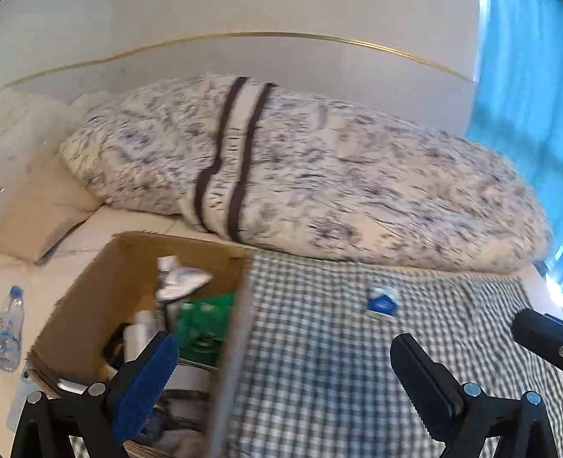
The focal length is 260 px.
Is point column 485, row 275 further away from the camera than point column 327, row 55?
no

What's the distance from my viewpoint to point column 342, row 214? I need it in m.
Depth: 0.569 metres.

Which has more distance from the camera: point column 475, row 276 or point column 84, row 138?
I think point column 84, row 138.

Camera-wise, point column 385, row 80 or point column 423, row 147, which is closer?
I'd say point column 423, row 147.

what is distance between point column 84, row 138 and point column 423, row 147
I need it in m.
That's roughly 1.058 metres.

